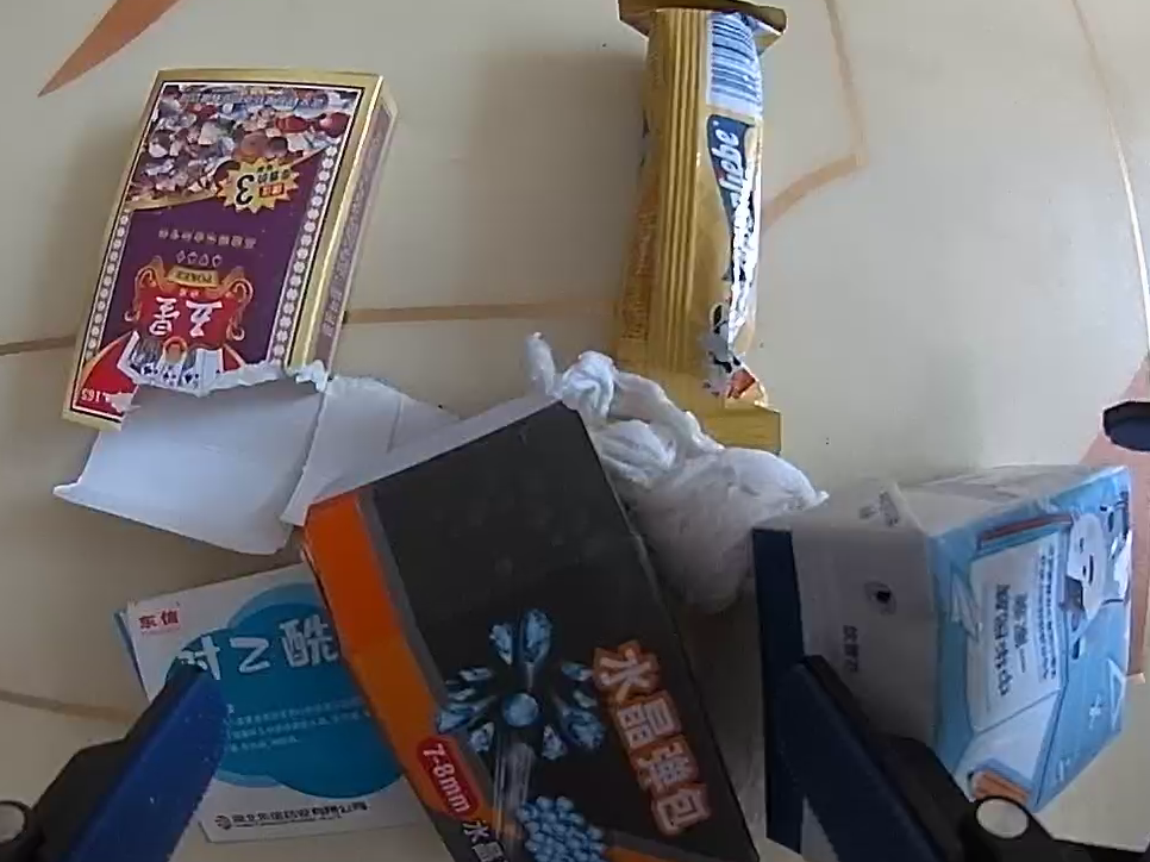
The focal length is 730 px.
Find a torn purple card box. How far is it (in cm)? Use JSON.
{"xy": [235, 245], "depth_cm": 14.4}
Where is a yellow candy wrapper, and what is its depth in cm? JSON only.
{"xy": [705, 210], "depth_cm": 13.5}
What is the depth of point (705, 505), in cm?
12.9
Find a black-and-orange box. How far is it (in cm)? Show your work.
Position in the image: (544, 662)
Edges: (384, 731), (673, 620)
Size in pixels = sqrt((673 - 384)^2 + (731 - 620)^2) = 310 px
Actual size ≈ 5.1 cm
Depth = focal length * actual size / size in pixels = 730 * 5.1 / 310 = 12.0 cm
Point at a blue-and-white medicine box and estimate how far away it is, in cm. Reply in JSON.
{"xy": [258, 710], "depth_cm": 14.3}
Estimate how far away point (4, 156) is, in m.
0.171
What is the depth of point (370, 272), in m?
0.165
